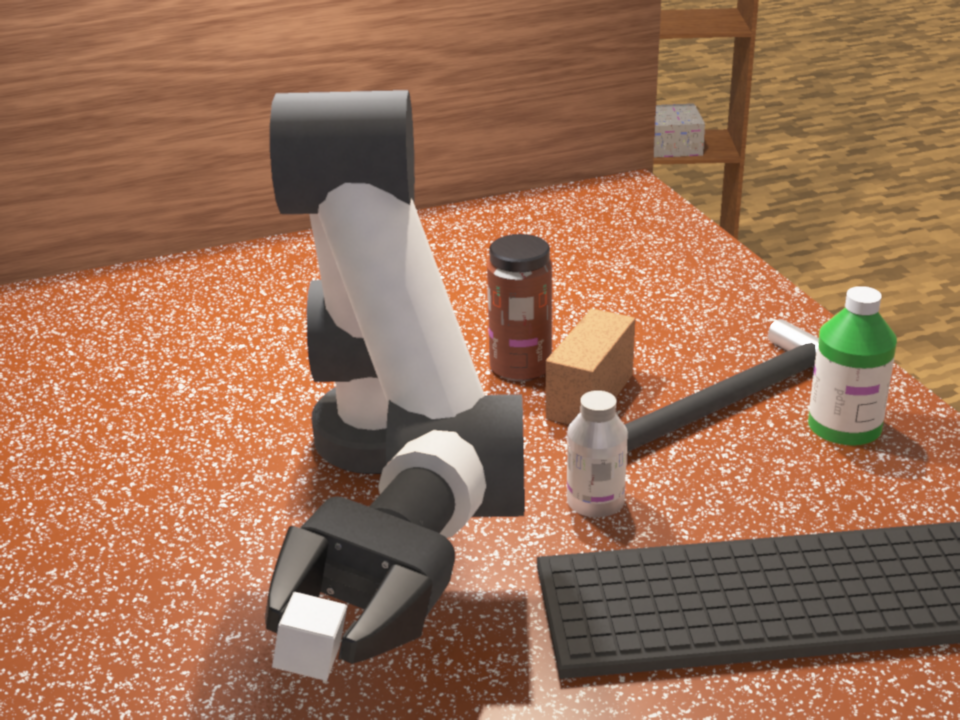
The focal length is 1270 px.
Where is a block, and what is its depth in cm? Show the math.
Location: (309, 636)
Endpoints: (299, 673), (318, 598)
Apparent size = √((318 − 299)² + (673 − 598)²) = 77 px
Physical size ≈ 4.5 cm
Depth = focal length × physical size ÷ apparent size = 1270 × 4.5 ÷ 77 = 74.2 cm
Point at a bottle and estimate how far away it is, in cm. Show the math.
Location: (596, 457)
Endpoints: (594, 516), (599, 391)
Apparent size = √((599 − 594)² + (516 − 391)²) = 125 px
Physical size ≈ 11.4 cm
Depth = focal length × physical size ÷ apparent size = 1270 × 11.4 ÷ 125 = 115.8 cm
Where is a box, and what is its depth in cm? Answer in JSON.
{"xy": [589, 363], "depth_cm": 121.5}
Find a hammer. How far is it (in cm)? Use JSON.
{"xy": [730, 386], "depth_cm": 125.6}
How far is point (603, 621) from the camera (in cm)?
98.7
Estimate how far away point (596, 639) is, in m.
0.971
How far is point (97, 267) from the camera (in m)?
1.566
